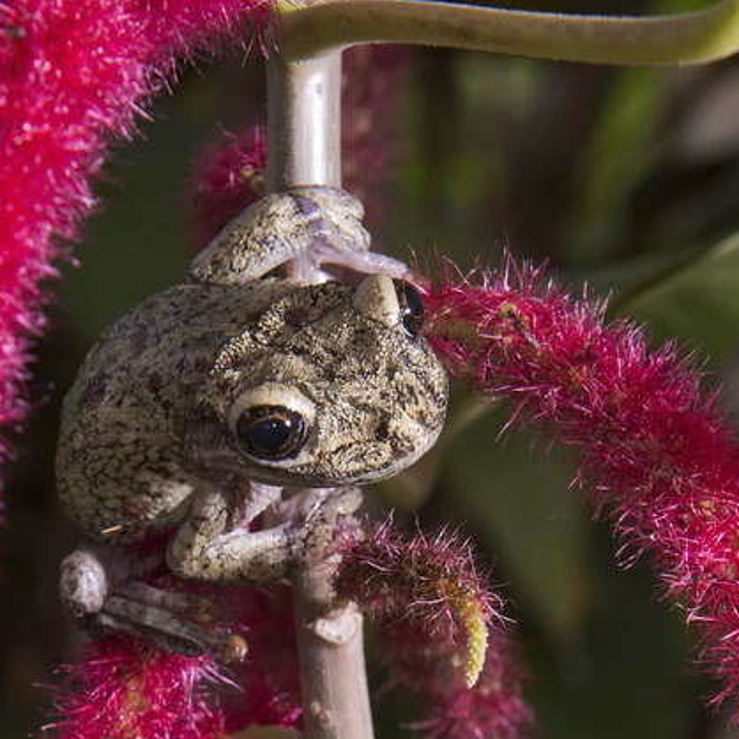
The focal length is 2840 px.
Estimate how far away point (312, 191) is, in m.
0.286
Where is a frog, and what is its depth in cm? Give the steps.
Pixel: (241, 414)
Edges: (78, 621), (372, 251)
Size in pixels = sqrt((372 - 78)^2 + (621 - 251)^2) = 473 px
Physical size: about 4.8 cm
Depth = focal length * physical size / size in pixels = 2840 * 4.8 / 473 = 28.8 cm
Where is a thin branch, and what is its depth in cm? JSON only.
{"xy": [559, 29], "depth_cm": 26.0}
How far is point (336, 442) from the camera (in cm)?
28.0
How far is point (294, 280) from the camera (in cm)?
29.2
